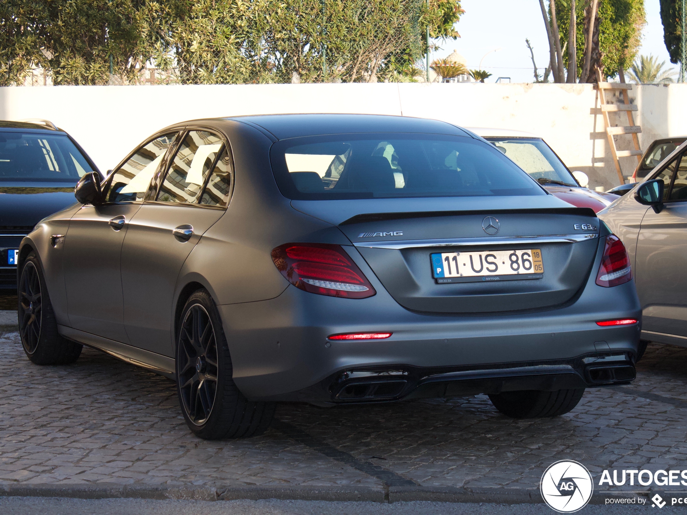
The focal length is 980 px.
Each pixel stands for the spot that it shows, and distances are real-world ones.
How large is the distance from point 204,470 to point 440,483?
102 cm

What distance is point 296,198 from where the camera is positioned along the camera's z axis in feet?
14.3

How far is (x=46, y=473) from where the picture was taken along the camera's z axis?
419cm

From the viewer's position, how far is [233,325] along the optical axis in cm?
431

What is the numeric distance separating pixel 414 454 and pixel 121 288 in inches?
77.6

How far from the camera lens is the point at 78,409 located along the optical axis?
18.0 feet

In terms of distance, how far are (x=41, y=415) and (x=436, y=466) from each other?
7.52 feet

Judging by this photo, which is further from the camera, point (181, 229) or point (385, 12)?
point (385, 12)

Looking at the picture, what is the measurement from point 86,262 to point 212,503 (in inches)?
99.2

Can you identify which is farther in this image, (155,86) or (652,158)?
(155,86)

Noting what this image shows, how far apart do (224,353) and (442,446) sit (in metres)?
1.14

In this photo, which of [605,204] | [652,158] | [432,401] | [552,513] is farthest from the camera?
[652,158]

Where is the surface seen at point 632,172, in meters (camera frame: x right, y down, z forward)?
(6.27, -1.83, 21.12)

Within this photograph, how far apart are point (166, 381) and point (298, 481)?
2457mm

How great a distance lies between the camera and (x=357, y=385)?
3.97 m

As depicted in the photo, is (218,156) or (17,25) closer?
(218,156)

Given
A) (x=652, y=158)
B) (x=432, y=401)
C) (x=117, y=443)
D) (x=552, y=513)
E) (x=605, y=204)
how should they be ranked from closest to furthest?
(x=552, y=513) < (x=117, y=443) < (x=432, y=401) < (x=605, y=204) < (x=652, y=158)

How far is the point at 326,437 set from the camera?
15.9ft

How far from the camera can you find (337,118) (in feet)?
17.5

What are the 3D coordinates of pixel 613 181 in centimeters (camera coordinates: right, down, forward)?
(585, -164, 2114)

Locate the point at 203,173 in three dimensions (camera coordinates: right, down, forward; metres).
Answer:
(-0.72, -0.43, 5.05)

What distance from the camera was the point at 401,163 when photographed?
4788 millimetres

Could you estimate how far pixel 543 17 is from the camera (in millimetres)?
27815
